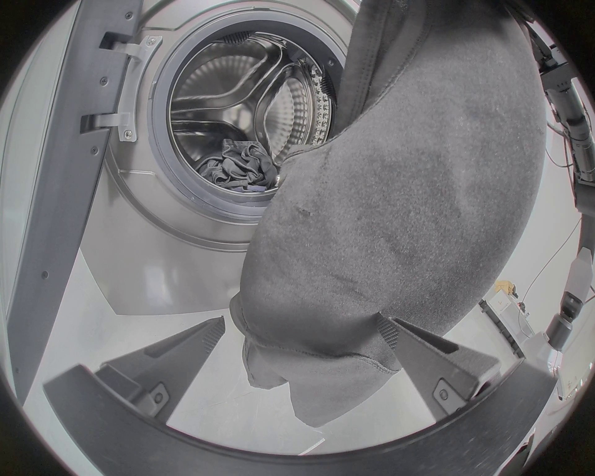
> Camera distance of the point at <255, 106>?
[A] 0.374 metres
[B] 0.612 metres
[A]
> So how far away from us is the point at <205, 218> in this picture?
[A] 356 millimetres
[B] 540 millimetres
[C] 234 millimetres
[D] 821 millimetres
[C]
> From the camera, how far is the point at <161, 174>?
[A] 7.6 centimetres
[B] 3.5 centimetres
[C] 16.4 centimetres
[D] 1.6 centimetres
[C]
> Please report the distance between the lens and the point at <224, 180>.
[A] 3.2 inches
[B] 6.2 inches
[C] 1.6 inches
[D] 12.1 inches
[D]
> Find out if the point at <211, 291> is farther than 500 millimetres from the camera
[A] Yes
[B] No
[B]
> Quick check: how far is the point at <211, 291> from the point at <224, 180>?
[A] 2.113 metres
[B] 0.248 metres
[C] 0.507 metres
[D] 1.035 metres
[B]
